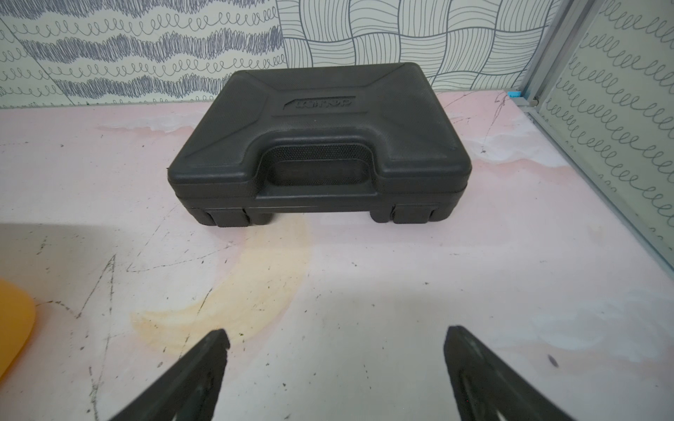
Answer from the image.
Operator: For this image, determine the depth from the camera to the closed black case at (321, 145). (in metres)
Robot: 0.211
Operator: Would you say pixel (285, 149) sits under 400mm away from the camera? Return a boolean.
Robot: true
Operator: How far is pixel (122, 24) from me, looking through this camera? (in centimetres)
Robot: 36.7
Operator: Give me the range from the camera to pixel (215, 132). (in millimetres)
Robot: 211
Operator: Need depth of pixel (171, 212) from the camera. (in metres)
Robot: 0.240
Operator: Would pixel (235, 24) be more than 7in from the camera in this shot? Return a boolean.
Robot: true
